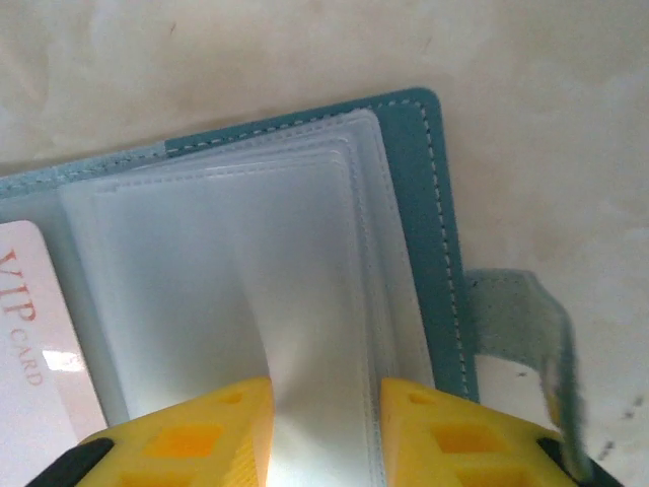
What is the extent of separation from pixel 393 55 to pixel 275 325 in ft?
0.219

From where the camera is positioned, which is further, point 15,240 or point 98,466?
point 15,240

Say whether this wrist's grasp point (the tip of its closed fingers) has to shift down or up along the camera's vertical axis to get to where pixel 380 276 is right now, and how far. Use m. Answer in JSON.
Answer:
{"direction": "up", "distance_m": 0.029}

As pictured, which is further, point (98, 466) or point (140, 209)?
point (140, 209)

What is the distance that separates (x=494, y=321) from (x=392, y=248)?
0.031 m

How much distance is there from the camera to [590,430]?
10.4cm

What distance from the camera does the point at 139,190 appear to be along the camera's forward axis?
0.293 ft

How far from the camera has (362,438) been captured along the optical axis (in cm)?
10.1

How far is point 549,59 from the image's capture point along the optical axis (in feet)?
0.284

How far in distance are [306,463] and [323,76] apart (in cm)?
9.5

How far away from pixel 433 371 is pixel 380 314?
0.067 feet

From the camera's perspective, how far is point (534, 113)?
0.291ft

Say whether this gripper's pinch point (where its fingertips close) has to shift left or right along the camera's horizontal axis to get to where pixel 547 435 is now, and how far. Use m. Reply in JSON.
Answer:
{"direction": "right", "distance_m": 0.036}

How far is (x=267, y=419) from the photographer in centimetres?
8.5

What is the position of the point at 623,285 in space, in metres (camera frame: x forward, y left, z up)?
(0.096, -0.073, -0.009)

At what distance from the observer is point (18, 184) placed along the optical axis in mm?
89

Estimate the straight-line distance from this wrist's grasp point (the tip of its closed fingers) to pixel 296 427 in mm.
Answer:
15

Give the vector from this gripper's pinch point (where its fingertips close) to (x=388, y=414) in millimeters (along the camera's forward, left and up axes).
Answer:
(-12, -12, 1)

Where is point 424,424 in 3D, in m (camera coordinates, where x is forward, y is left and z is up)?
(0.068, -0.017, -0.030)

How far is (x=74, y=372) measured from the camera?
92 millimetres

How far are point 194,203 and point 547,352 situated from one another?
88 millimetres

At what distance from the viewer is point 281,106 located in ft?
0.288

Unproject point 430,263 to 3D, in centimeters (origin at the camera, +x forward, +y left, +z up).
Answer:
(9.3, -2.5, -0.4)

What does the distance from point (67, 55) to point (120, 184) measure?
29mm

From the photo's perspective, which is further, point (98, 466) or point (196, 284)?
point (196, 284)
